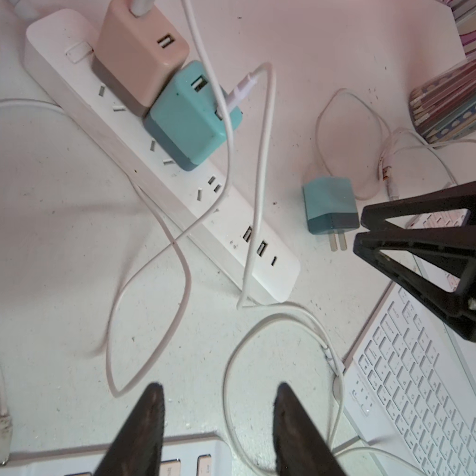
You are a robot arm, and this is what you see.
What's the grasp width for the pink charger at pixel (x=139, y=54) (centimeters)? 5.0 centimeters
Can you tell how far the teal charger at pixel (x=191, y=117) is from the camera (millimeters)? 168 millimeters
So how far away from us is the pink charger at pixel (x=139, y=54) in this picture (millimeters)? 162 millimeters
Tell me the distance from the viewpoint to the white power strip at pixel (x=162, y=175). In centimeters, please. 19.7 centimeters
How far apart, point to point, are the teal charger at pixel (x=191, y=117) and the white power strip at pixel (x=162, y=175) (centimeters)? 4.4 centimeters
